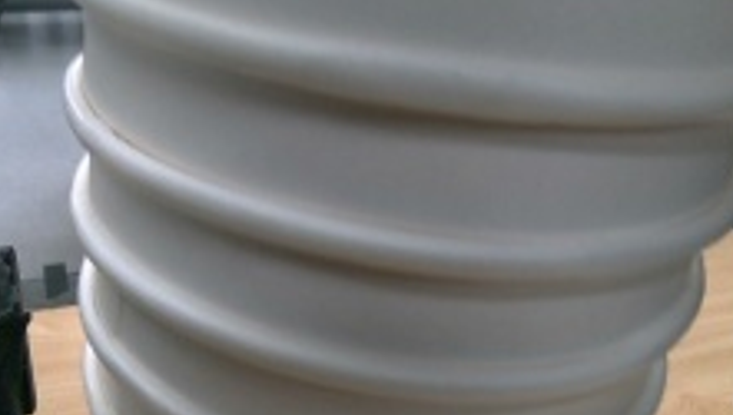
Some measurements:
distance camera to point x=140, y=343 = 3 inches
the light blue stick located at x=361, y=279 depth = Light blue stick not visible
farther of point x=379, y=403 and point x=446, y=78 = Point x=379, y=403
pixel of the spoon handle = Not in this picture
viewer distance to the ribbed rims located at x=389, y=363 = 3 inches
